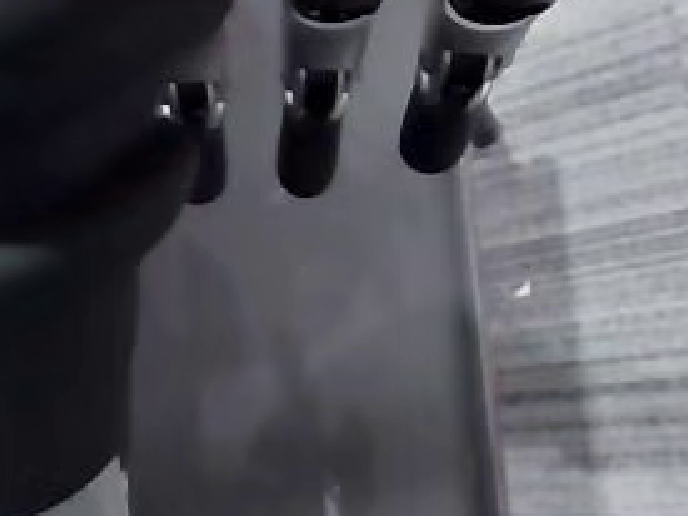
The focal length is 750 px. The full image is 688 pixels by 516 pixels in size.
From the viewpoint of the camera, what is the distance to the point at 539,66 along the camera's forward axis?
0.679 m

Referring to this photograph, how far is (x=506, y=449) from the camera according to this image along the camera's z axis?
0.629 meters

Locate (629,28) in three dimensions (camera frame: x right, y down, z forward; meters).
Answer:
(0.213, -0.173, 0.654)

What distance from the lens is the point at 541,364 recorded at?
63.2cm

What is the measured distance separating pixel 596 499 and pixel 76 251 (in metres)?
0.608

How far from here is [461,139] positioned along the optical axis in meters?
0.171

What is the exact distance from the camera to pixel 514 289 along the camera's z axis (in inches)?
25.74

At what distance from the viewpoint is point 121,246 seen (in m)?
0.057

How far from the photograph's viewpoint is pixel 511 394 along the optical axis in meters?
0.637

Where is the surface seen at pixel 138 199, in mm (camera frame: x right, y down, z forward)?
(-16, -5, 58)

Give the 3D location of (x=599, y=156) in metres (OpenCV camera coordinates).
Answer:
(0.193, -0.076, 0.646)

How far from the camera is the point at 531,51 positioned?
0.686 meters

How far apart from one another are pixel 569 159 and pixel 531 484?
259 mm

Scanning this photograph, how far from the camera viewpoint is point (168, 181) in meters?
0.061
